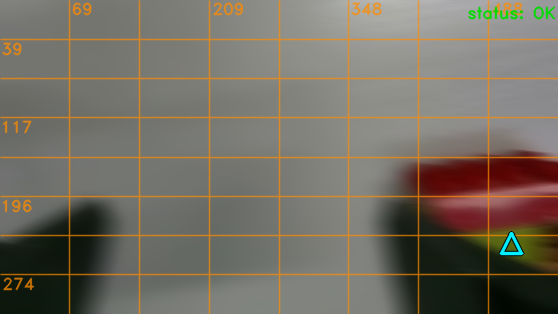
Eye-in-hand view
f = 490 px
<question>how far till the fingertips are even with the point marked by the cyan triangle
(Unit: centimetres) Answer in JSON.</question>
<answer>{"answer_cm": 2.0}</answer>
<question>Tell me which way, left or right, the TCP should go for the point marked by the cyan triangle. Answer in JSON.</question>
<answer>{"answer": "right"}</answer>
